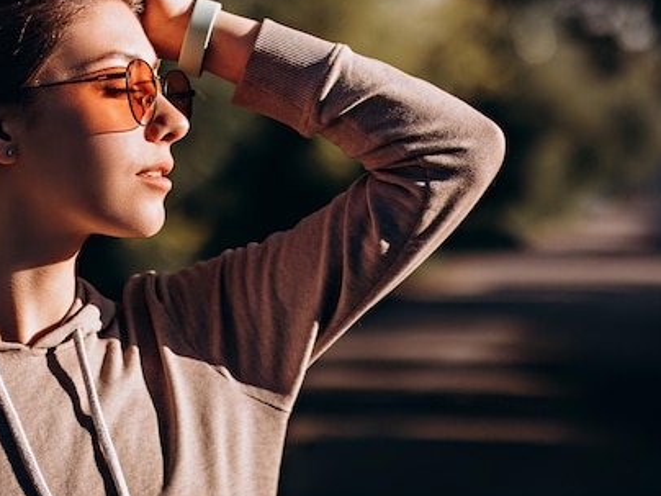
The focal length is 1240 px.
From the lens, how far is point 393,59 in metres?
19.0

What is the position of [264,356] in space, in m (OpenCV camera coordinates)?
(-0.11, 0.18, 2.06)

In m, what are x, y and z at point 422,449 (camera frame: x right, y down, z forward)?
(0.71, 1.56, 9.72)

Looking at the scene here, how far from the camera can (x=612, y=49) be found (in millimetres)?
19167

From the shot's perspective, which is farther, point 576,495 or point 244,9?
point 244,9

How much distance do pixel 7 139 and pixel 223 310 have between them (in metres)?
0.47

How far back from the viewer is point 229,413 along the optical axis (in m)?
2.01

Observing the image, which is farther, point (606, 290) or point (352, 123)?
point (606, 290)

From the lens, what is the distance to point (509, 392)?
12671 millimetres

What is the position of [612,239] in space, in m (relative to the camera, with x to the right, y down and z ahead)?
(10.43, -0.31, 46.71)

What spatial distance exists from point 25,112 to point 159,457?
57 cm

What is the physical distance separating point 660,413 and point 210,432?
9.94 metres

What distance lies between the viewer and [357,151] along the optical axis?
2.07m

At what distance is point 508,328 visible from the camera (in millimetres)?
18478

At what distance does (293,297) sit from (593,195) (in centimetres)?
6841

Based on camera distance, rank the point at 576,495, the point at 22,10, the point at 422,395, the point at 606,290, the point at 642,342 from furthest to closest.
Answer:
1. the point at 606,290
2. the point at 642,342
3. the point at 422,395
4. the point at 576,495
5. the point at 22,10

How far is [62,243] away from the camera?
78.2 inches

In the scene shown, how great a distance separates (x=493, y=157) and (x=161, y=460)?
0.75 m

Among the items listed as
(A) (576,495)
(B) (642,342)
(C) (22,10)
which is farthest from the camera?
(B) (642,342)

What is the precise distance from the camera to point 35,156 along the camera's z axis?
1915mm

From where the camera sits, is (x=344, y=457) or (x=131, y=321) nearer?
(x=131, y=321)

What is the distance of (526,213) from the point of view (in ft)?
132

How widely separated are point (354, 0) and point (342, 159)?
304 cm
